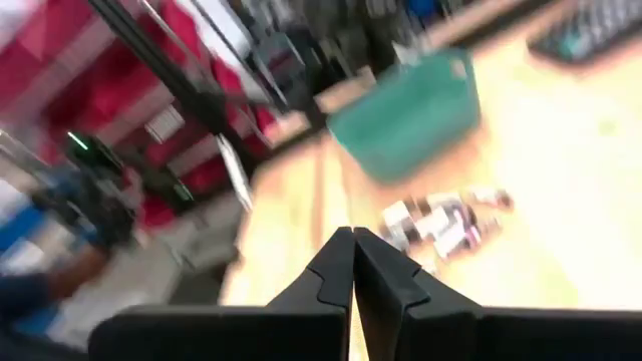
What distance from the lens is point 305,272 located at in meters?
0.072

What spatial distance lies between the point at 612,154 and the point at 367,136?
304 mm

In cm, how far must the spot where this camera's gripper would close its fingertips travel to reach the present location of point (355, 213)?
35.9

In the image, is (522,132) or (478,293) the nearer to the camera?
(478,293)

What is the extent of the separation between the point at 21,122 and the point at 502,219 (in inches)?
78.68

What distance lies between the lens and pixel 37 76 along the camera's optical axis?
138.8cm

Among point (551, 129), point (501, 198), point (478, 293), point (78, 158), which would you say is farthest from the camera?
point (78, 158)

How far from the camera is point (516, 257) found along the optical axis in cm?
29.5

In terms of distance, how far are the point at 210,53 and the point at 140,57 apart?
3.073 feet

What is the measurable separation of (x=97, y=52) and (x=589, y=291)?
67.22 inches

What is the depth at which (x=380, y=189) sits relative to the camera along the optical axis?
470 mm

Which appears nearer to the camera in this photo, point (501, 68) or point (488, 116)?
point (488, 116)

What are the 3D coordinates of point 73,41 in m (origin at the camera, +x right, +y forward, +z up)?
(-1.025, 1.321, 0.575)

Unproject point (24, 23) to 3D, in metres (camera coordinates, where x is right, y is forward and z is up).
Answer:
(-1.188, 1.284, 0.629)

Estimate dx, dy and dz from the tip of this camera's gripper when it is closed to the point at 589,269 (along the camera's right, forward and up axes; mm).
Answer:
(201, 146, -51)

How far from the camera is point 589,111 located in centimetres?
35.7

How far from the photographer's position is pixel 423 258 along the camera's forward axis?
0.350 m

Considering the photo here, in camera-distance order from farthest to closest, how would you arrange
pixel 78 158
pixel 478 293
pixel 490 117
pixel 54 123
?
pixel 54 123 > pixel 78 158 > pixel 490 117 > pixel 478 293

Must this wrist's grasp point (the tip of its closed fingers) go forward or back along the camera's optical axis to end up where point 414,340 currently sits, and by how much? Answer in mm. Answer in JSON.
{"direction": "back", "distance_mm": 54}

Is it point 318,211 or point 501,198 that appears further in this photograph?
point 318,211

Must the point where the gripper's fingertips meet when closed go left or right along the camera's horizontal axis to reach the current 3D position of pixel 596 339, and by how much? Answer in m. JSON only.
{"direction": "right", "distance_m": 0.019}

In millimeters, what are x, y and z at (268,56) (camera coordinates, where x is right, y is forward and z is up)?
(-330, 1949, 751)

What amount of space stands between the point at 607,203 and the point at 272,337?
35.4cm

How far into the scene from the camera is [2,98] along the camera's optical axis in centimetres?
143.3

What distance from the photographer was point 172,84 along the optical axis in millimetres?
609

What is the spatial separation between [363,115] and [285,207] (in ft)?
0.702

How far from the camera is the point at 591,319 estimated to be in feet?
0.114
